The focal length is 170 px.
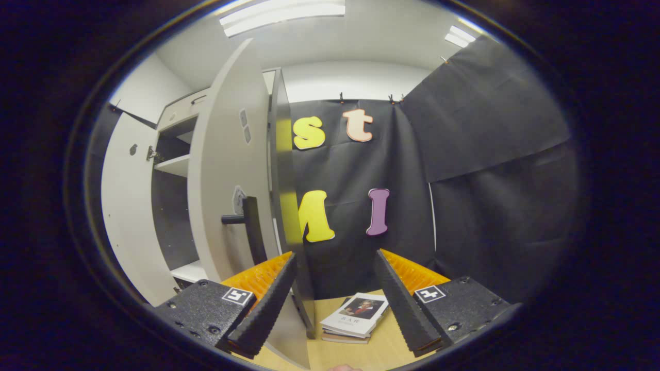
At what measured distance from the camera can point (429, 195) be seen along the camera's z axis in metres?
0.862

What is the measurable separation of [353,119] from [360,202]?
23.05 inches

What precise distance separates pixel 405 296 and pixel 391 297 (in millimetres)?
25

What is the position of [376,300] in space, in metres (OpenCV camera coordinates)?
(0.192, 0.531, 0.526)

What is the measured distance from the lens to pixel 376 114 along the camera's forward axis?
955 millimetres

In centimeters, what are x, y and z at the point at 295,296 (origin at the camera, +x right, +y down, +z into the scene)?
(-9.5, 32.6, 34.8)

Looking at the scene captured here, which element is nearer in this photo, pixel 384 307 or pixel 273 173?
pixel 273 173

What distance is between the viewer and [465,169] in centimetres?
59.5

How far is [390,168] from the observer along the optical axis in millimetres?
898

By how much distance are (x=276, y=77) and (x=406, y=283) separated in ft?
2.019

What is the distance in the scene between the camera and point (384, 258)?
4.91 inches

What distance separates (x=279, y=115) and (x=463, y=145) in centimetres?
80.7

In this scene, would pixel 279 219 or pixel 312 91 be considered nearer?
pixel 279 219

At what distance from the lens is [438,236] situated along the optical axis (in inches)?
32.26

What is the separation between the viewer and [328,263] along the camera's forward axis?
0.821 metres

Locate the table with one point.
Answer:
(361, 355)

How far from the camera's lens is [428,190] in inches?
34.02

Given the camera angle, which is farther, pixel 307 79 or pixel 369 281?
pixel 307 79
